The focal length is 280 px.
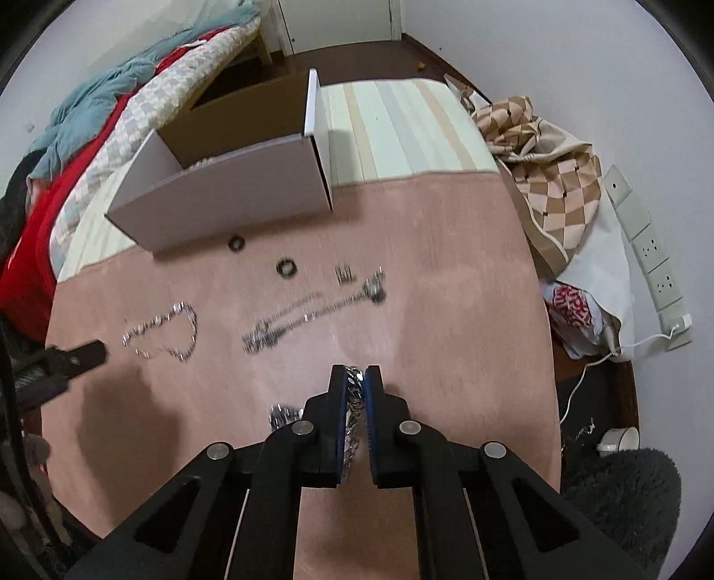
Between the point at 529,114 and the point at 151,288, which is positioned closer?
the point at 151,288

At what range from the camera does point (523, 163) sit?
20.00 inches

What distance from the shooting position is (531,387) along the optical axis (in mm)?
136

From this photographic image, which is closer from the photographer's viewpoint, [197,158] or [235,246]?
[235,246]

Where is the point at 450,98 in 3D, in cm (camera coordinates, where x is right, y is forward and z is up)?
(10.8, 23.5, 23.1)

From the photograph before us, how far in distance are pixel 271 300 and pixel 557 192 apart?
25.42 inches

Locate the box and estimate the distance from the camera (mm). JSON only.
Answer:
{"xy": [232, 188], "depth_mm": 159}

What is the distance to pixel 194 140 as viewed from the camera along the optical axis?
8.55 inches

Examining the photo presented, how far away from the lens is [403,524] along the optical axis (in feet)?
0.382

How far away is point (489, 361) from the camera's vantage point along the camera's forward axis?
5.73 inches

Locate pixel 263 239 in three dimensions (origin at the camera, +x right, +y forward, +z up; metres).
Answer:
(-0.069, 0.194, 0.047)

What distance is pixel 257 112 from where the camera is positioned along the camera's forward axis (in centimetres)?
20.6

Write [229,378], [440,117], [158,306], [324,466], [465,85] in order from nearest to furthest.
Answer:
1. [324,466]
2. [229,378]
3. [158,306]
4. [440,117]
5. [465,85]

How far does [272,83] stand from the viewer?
18.0 centimetres

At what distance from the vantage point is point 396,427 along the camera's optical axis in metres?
0.078

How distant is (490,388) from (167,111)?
0.825m

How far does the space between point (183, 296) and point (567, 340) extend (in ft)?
2.294

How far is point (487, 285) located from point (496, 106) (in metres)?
0.610
